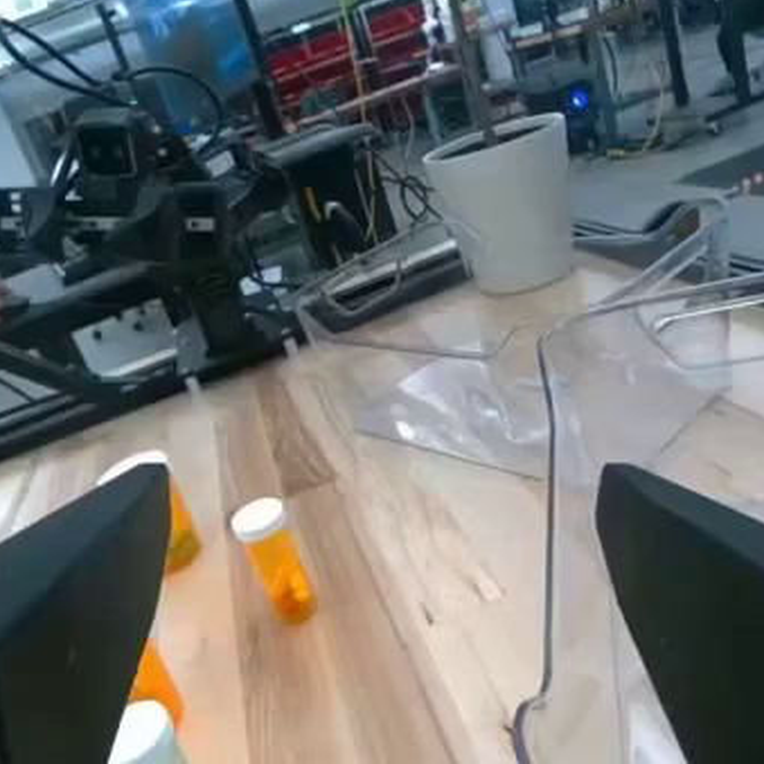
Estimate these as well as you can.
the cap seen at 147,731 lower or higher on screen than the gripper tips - Lower
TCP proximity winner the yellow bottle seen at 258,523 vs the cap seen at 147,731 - The cap
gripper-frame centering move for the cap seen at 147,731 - Left 6.7 cm, down 15.1 cm
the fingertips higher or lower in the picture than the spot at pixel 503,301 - Lower
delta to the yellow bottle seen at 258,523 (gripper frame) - Left 3.6 cm, down 14.1 cm, forward 20.8 cm
